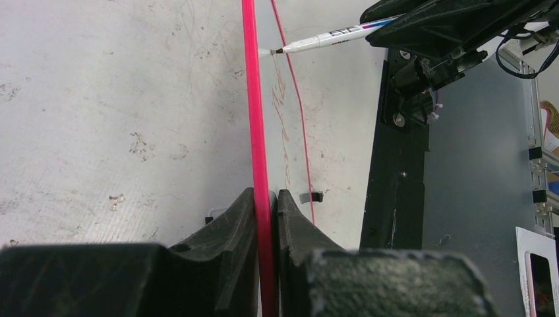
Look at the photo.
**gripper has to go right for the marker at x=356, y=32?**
yes

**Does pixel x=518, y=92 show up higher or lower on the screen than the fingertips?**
higher

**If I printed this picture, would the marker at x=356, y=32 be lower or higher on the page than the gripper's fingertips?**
higher

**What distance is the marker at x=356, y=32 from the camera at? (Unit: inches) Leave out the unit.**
8.8

